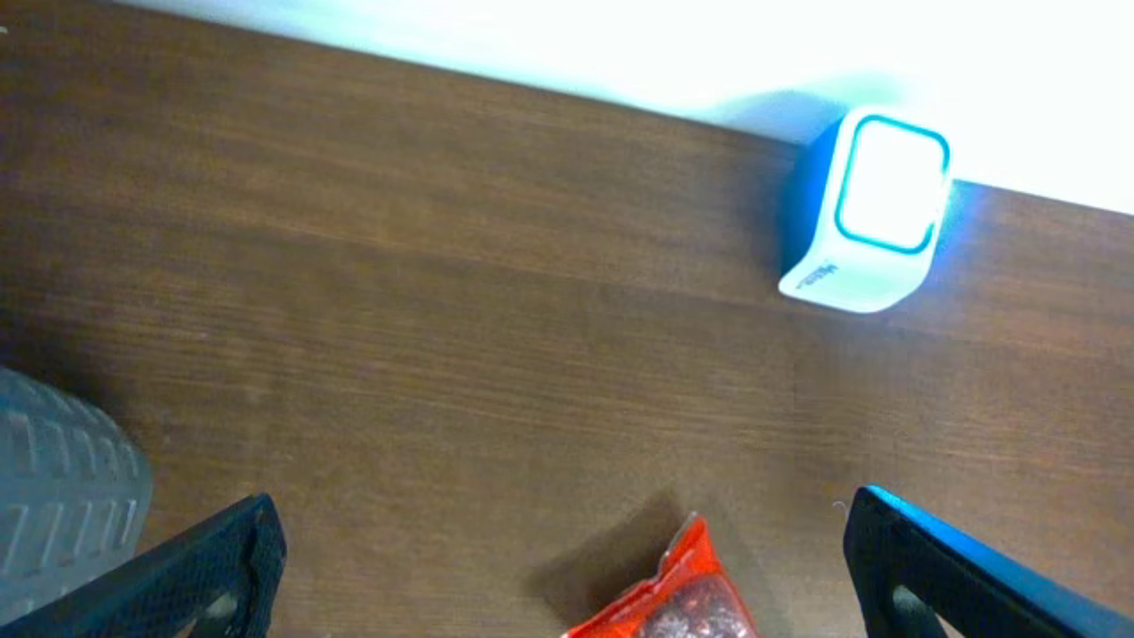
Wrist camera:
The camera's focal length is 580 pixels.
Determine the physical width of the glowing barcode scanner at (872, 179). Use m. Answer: Approx. 0.105 metres.
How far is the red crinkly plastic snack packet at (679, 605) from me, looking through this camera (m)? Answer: Approx. 0.331 metres.
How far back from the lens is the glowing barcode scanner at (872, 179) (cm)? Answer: Approx. 38.8 centimetres.
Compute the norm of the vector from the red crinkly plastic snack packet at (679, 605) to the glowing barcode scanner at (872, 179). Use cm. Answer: Approx. 30.1 centimetres.
